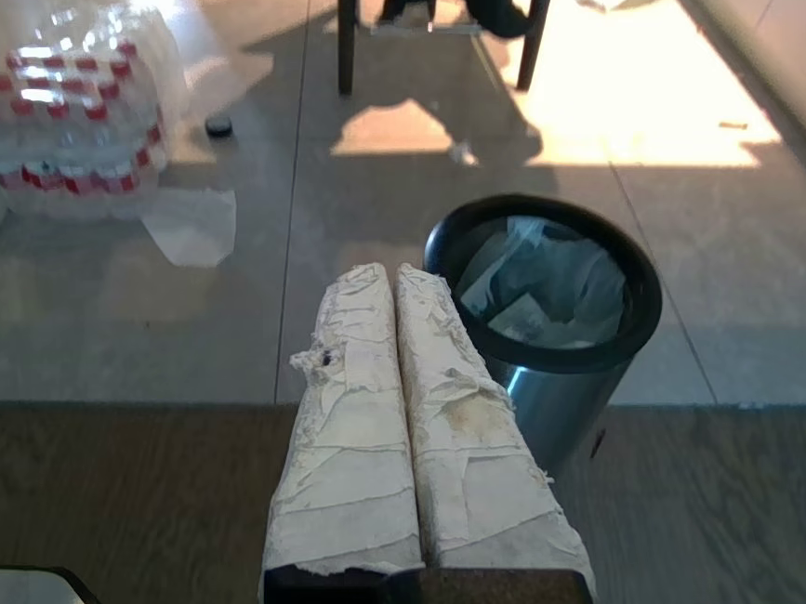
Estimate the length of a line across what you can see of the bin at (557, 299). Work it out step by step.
Physical span: about 21.7 cm
Edges: (498, 196), (611, 392)
Span in pixels = sqrt((611 - 498)^2 + (392 - 196)^2) = 226 px
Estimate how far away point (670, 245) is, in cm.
103.3
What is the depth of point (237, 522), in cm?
74.2
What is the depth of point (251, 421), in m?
0.824
